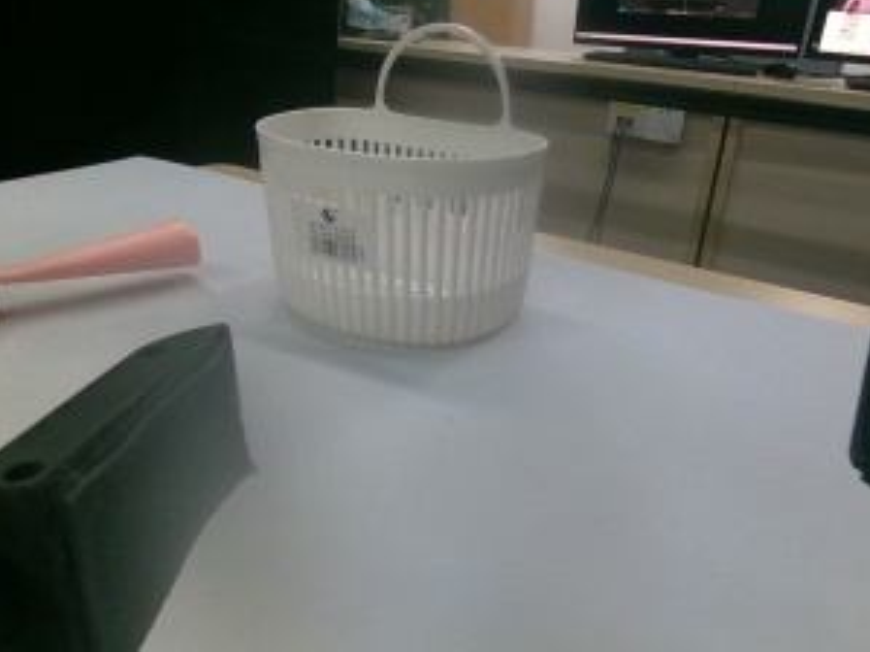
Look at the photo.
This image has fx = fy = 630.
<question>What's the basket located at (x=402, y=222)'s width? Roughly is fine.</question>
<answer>15 cm</answer>
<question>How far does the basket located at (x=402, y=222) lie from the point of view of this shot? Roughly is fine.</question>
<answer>30 cm</answer>
